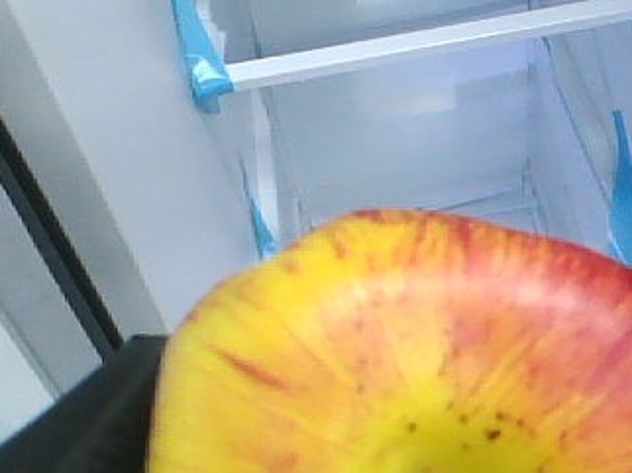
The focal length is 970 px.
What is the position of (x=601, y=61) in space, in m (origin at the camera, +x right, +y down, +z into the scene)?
(0.233, -0.143, 0.770)

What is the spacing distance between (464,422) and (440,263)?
0.016m

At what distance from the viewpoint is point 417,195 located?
1137 millimetres

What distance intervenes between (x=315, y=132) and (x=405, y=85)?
10.8 cm

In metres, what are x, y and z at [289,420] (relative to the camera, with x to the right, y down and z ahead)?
(-0.002, 0.015, 0.084)

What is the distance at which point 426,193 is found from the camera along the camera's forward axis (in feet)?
3.760

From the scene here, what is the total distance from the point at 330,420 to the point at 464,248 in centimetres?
2.2

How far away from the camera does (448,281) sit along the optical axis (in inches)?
3.69

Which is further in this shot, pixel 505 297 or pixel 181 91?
pixel 181 91

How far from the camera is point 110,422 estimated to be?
0.095m

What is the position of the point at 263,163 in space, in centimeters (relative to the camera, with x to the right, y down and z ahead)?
(-4.5, -6.3, 85.5)

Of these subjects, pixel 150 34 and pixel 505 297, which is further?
pixel 150 34

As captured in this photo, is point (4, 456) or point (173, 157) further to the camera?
point (173, 157)

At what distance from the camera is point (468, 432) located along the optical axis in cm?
8.8

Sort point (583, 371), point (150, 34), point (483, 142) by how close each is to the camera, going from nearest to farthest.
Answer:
1. point (583, 371)
2. point (150, 34)
3. point (483, 142)

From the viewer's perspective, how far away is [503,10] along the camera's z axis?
3.191 feet

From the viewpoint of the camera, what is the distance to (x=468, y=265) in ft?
0.310

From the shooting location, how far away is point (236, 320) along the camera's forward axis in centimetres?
9.6

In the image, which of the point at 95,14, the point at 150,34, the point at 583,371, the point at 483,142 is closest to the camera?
the point at 583,371

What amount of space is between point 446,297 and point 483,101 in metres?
0.992

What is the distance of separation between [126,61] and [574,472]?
0.403m

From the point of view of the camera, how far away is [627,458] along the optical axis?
3.36 inches
